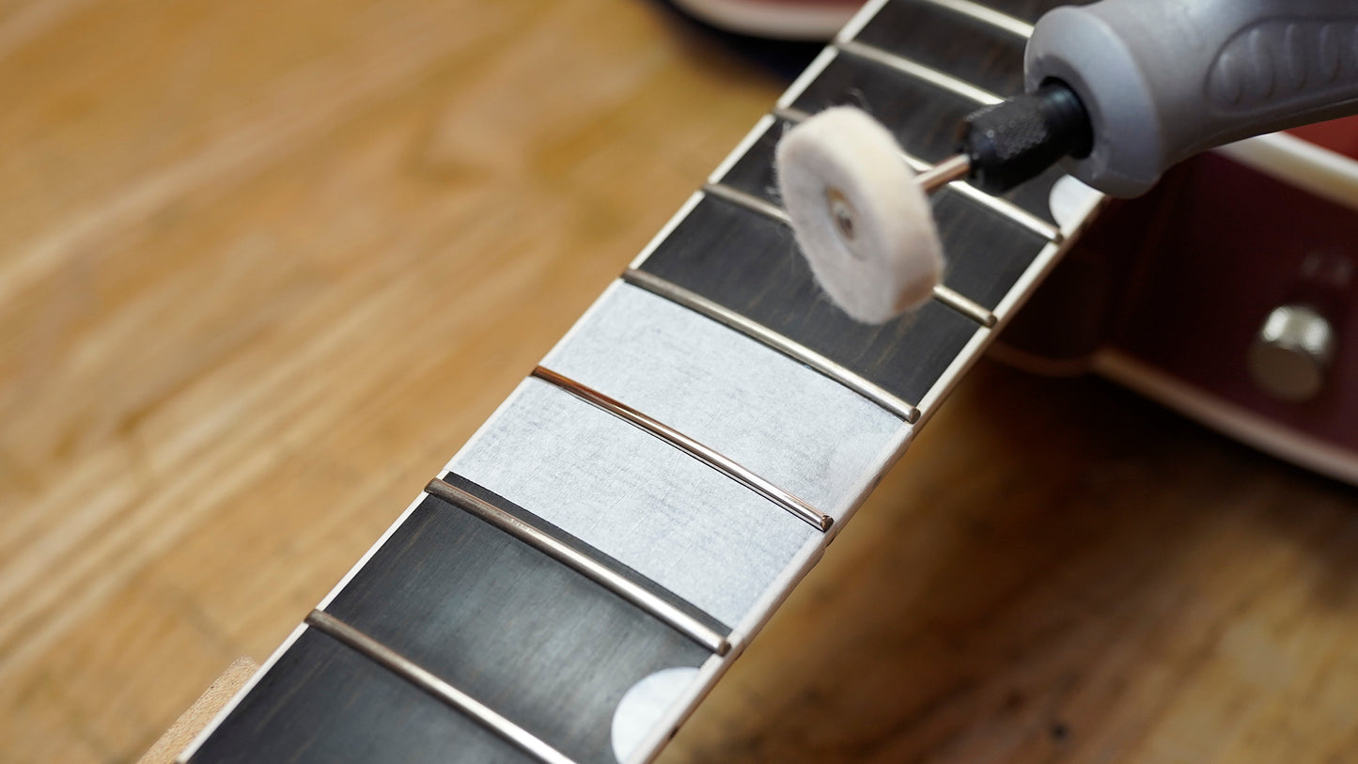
Physically, the fret wire at pixel (580,565) is about 5.1 centimetres in length.
The fret wire at pixel (580,565) measures 0.3 centimetres across.
